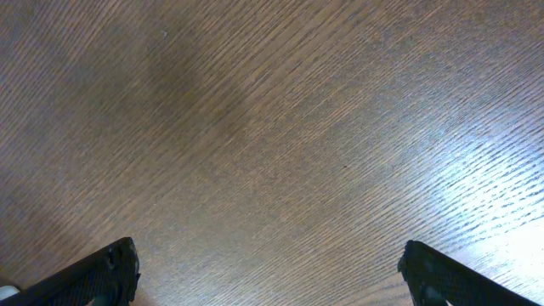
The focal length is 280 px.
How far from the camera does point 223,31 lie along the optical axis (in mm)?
166

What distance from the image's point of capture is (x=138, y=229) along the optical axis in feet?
0.680

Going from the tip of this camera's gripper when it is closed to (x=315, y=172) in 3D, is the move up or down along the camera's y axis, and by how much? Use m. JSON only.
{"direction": "up", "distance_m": 0.021}

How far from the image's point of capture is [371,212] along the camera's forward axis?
18.7 cm

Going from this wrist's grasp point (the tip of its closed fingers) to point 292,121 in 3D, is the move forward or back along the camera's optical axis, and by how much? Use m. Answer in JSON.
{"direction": "forward", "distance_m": 0.081}

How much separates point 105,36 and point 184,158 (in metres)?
0.091

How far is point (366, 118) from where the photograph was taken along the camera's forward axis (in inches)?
6.76

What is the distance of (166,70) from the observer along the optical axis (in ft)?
0.575

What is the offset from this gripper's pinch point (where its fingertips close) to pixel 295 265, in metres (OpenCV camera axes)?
(0.019, 0.049, 0.108)

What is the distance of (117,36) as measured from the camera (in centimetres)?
17.3

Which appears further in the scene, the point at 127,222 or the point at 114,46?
the point at 127,222

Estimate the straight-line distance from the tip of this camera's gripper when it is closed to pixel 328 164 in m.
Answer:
0.098

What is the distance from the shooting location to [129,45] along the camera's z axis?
17.3 centimetres

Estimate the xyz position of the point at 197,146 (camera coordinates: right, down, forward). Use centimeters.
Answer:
(-4.8, -0.4, 18.6)

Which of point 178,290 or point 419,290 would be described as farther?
point 178,290

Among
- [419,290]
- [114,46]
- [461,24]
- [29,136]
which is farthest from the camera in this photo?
[29,136]

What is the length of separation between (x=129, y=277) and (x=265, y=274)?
13.5 cm

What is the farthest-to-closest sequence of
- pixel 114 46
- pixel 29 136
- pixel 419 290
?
1. pixel 29 136
2. pixel 114 46
3. pixel 419 290

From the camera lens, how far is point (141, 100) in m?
0.182

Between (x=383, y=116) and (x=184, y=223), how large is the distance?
0.156m

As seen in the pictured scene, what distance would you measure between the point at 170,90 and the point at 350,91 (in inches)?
4.50

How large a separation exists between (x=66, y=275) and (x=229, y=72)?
135mm

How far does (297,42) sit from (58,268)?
0.842 ft

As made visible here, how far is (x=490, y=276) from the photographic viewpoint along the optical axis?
19.0 cm

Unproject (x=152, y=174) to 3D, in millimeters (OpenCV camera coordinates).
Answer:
(-83, 16, 195)

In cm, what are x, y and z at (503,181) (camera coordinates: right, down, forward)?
(14.9, 1.9, 17.3)

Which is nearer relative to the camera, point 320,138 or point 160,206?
point 320,138
